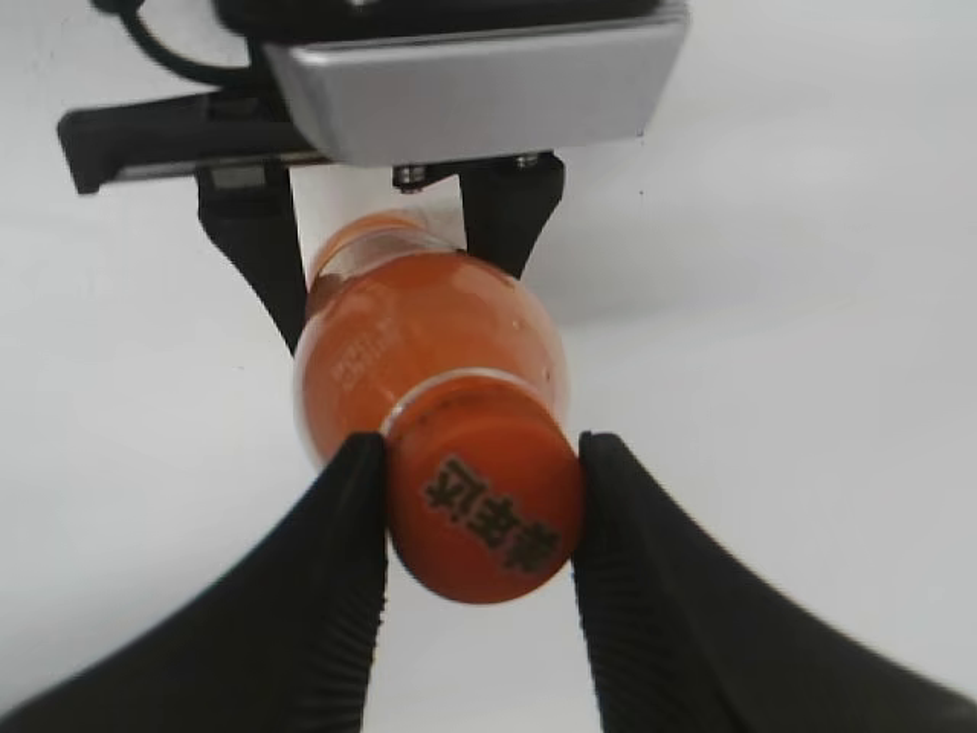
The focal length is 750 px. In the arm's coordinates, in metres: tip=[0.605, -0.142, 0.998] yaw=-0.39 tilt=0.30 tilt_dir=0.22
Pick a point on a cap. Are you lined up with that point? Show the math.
Cap: pixel (486, 512)
Spot straight below the gripper: (484, 495)
Gap right in the image: about -0.003 m
Gap up in the image: about 0.005 m, after correcting for the viewing angle (in raw pixels, the point is below the landing spot)
Image right, in the arm's axes = (cos(yaw), sin(yaw)) = (cos(-0.39), sin(-0.39)) = (0.925, -0.380)
Image up, in the arm's axes = (-sin(yaw), cos(yaw)) = (0.380, 0.925)
Move = gap right * image right + gap up * image up = -0.003 * (0.925, -0.380) + 0.005 * (0.380, 0.925) = (-0.001, 0.006) m
New position = tip + move = (0.605, -0.142) + (-0.001, 0.006) = (0.604, -0.136) m
Length of the move = sqrt((-0.001)^2 + 0.006^2) = 0.006 m
Lined up (within 0.02 m)? 0.006 < 0.02, so yes
